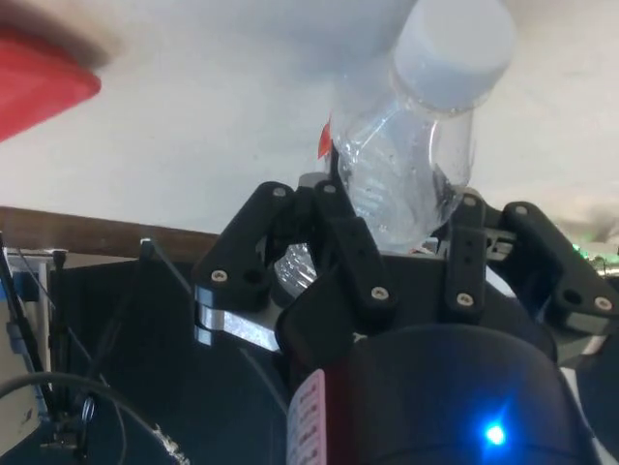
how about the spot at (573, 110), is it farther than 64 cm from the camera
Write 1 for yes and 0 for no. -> 0
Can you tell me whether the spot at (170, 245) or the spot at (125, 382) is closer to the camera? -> The spot at (170, 245) is nearer the lens.
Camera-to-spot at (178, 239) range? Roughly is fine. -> It's 109 cm away.
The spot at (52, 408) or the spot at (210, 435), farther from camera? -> The spot at (210, 435) sits farther back.
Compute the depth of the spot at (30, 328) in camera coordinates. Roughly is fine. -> The camera is 100 cm from the spot at (30, 328).
